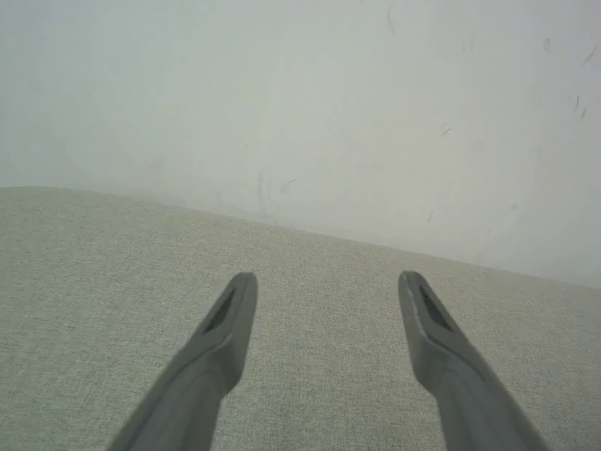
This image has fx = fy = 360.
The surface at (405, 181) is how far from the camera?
53.3 cm
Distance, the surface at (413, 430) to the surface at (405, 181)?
39.6 cm
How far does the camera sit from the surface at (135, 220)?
37.3 cm
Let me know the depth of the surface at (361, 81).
47.4 cm
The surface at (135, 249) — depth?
32.2 cm
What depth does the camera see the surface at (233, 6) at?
44.7 cm
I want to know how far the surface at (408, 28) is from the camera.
44.1 cm
